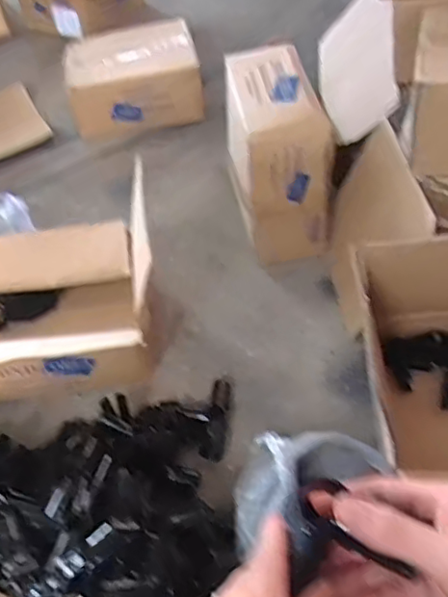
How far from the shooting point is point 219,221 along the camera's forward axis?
4.341 ft

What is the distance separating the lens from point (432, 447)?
2.556 feet

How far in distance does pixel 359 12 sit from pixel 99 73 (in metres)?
0.65

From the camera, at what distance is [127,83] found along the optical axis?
1.51 meters

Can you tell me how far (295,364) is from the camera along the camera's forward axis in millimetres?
1032

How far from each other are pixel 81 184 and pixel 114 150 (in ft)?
0.41

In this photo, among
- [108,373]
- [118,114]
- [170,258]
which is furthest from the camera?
[118,114]

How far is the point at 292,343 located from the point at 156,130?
2.544 feet

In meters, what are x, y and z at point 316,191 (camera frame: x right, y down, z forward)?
(0.167, -0.194, 1.110)

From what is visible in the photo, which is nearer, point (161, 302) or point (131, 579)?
point (131, 579)

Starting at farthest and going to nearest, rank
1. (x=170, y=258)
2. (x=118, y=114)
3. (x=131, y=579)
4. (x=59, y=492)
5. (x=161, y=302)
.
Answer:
(x=118, y=114), (x=170, y=258), (x=161, y=302), (x=59, y=492), (x=131, y=579)

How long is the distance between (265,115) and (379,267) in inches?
14.66

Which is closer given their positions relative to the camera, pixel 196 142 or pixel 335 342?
pixel 335 342

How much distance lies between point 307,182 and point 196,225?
1.076 feet

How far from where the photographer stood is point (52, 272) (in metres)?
1.04

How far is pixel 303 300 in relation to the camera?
1.14 metres

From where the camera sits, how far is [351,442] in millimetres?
835

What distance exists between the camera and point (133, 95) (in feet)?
5.02

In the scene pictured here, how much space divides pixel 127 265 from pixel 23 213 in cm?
32.4

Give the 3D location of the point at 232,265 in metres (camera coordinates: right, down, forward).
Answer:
(0.017, -0.067, 1.233)

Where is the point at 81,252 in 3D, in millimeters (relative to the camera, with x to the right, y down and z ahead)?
(-255, -82, 1065)

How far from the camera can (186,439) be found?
0.91 metres
